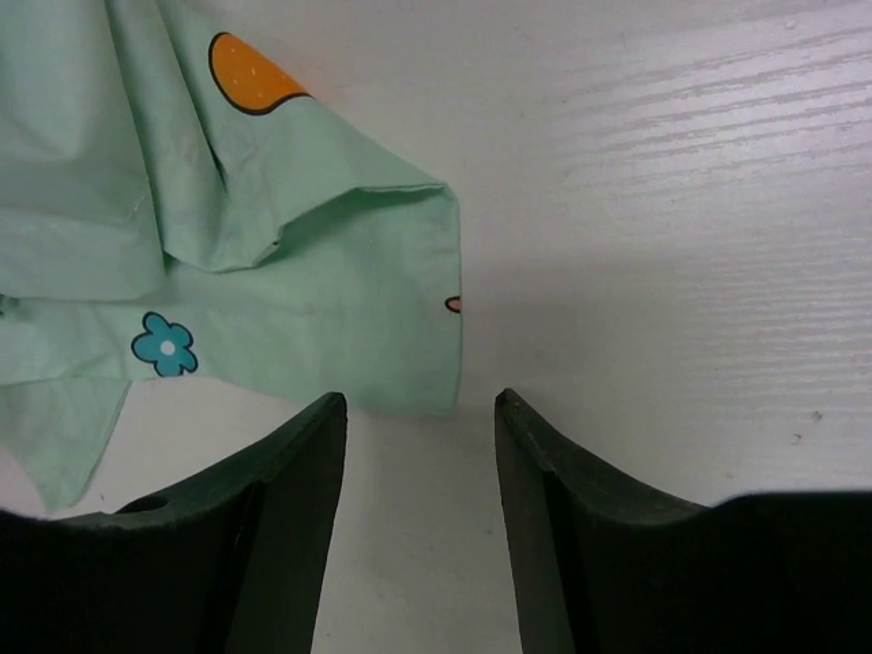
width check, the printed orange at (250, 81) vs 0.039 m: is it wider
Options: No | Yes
No
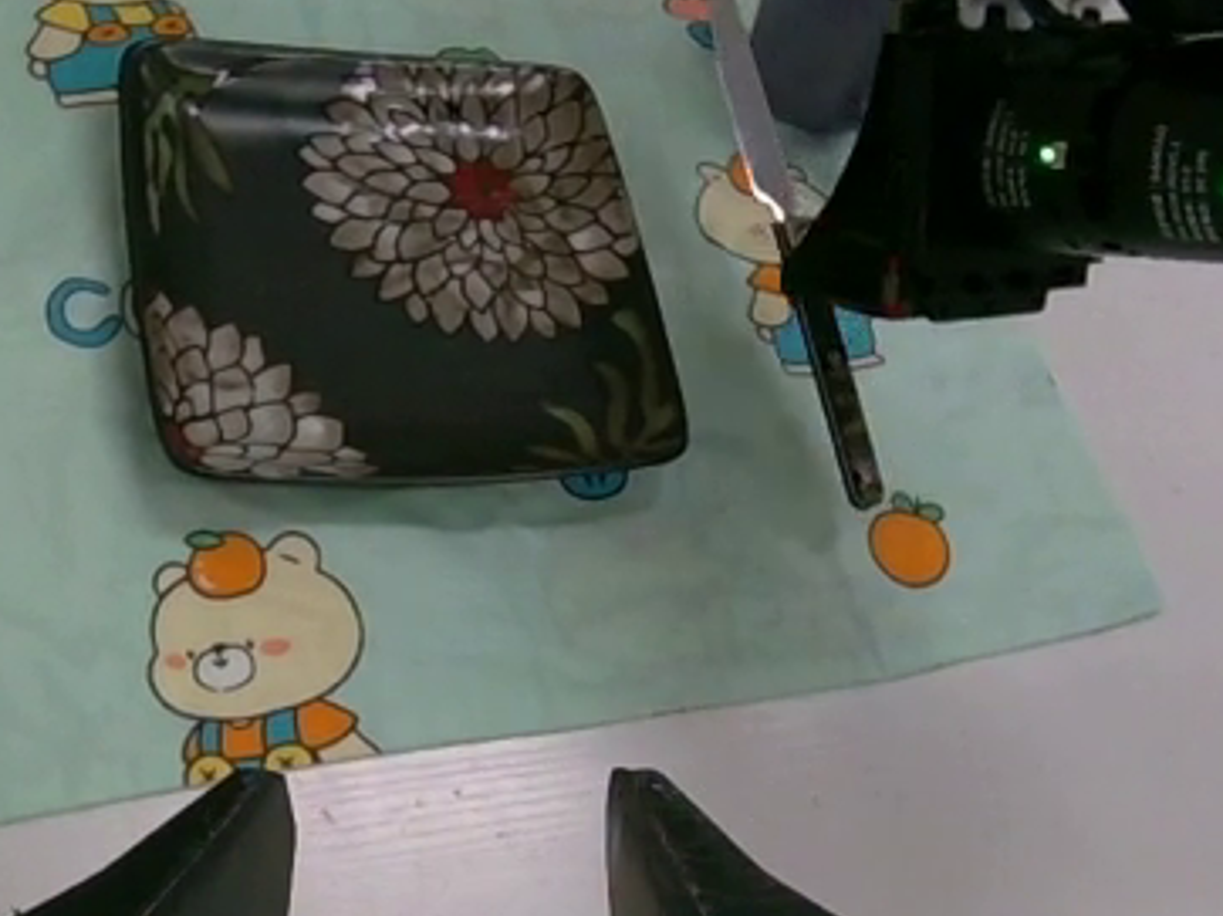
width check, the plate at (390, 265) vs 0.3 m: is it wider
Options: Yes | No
No
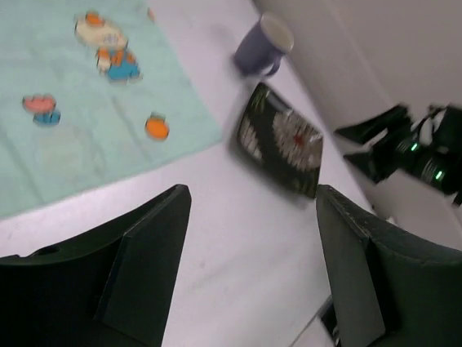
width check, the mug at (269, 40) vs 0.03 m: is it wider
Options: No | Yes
Yes
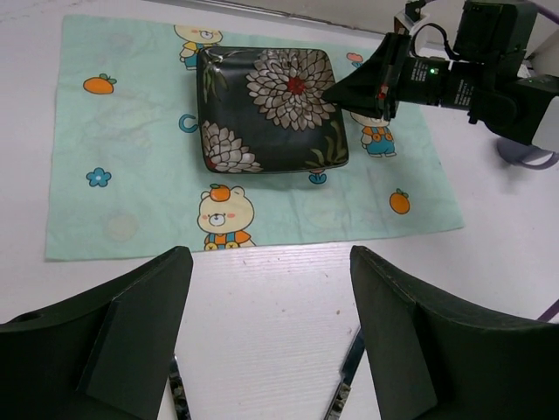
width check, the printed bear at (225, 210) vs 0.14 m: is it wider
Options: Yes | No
No
